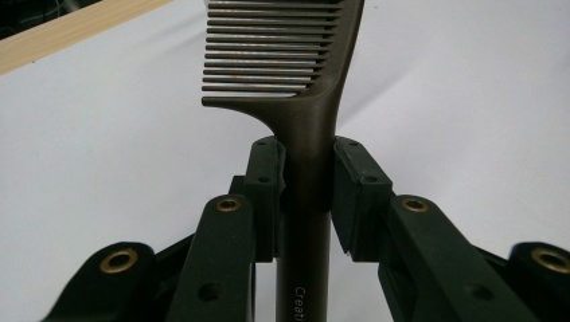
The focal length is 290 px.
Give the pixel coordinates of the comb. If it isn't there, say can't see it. (305, 113)
